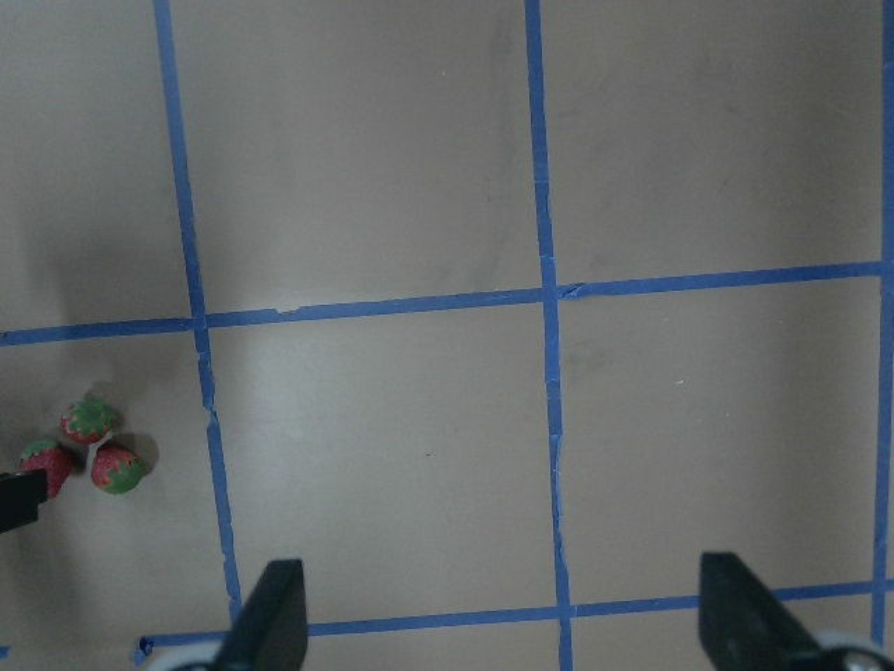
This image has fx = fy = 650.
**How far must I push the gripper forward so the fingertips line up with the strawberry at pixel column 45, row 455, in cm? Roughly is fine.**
27cm.

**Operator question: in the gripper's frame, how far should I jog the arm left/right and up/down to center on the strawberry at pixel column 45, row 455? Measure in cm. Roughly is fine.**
29cm left, then 5cm down.

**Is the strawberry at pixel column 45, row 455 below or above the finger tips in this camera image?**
Above.

